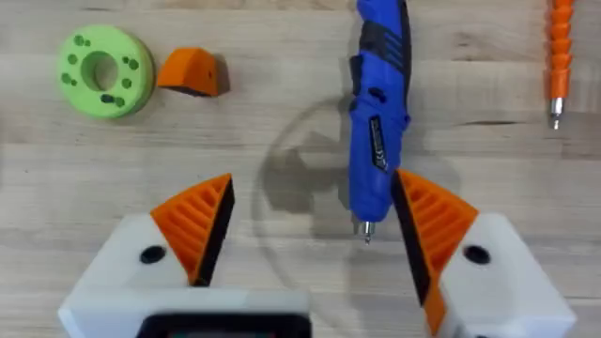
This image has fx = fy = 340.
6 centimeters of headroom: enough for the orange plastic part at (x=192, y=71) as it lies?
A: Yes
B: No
B
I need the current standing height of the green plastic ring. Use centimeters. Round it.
2 centimeters
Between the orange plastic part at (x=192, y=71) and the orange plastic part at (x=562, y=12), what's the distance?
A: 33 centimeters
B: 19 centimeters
A
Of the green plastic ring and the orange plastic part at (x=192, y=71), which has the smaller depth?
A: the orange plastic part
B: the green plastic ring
A
